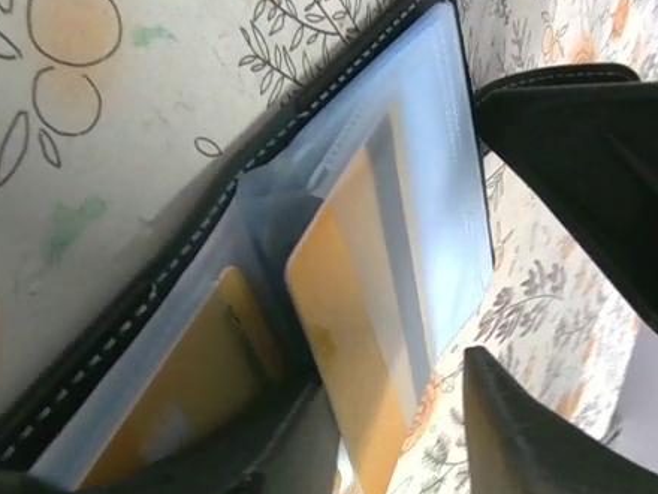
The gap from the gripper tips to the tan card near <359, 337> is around 16 mm.
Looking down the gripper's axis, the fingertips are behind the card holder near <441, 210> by 37 mm.
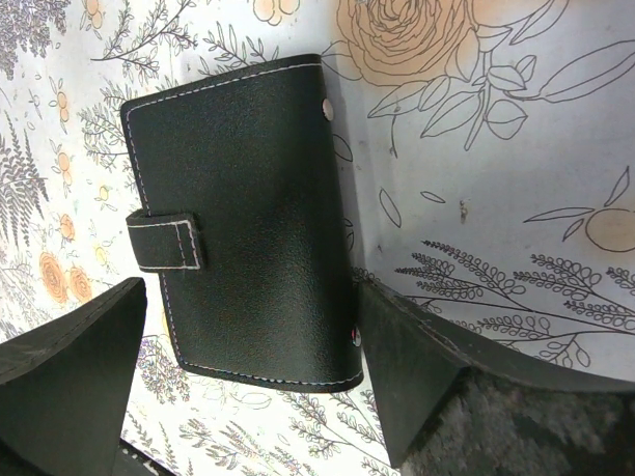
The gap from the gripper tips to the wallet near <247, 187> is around 34 mm.
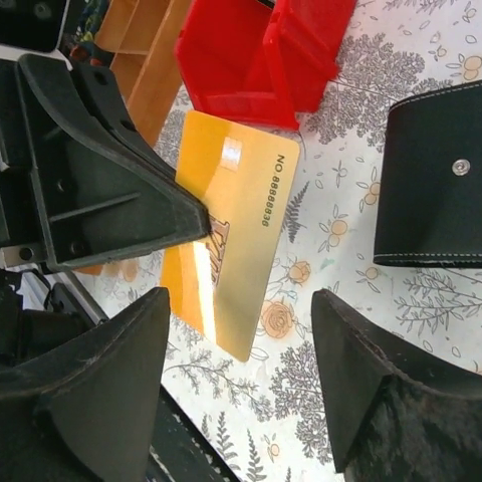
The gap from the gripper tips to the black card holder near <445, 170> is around 164 mm.
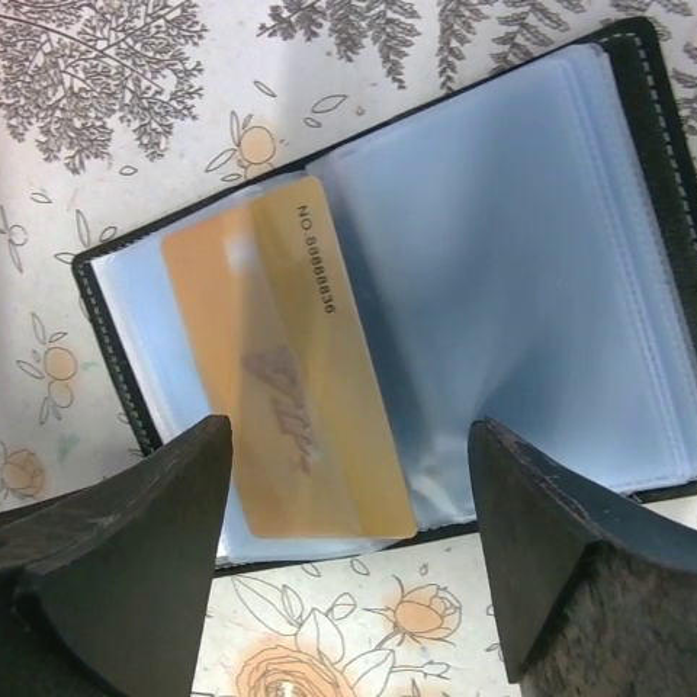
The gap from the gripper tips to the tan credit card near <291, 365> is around 21 mm.
